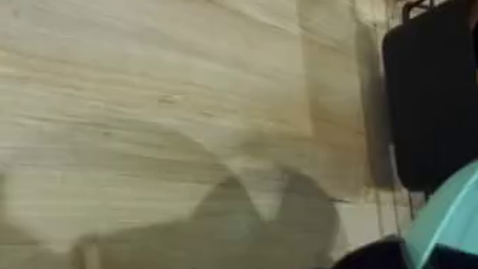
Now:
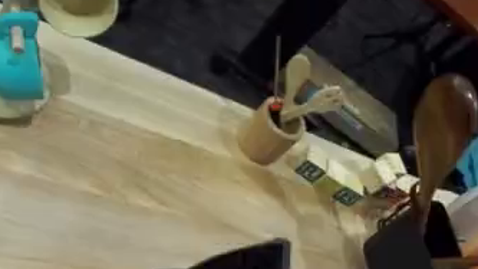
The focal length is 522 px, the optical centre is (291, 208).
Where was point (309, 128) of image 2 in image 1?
out of view
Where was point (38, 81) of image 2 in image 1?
out of view
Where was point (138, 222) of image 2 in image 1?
out of view
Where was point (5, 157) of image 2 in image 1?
out of view
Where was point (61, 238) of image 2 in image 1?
out of view
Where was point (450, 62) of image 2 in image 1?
out of view
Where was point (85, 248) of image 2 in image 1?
out of view
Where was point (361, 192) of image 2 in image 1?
out of view
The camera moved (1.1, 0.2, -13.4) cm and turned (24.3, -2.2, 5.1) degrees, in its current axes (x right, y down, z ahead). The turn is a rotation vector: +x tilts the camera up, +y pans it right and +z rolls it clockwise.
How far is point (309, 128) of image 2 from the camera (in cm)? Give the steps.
In image 1: out of view, so can't triangulate
Depth ≈ 219.2 cm
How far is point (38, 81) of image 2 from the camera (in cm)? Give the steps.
In image 1: out of view, so can't triangulate
Depth ≈ 40.8 cm
